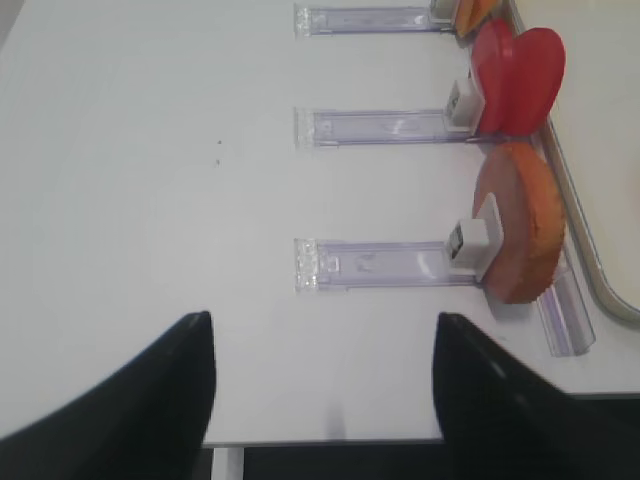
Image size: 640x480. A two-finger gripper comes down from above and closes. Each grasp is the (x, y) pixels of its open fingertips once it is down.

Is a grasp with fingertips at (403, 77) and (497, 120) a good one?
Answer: No

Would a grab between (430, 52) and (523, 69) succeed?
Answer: No

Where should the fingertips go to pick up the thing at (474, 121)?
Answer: [[467, 52], [567, 94]]

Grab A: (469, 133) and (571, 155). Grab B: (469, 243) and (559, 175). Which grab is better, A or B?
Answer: B

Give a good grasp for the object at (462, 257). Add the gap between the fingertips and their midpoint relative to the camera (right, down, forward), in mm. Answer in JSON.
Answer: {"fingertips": [[462, 187], [571, 210]], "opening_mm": 63, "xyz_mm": [116, -11, 293]}

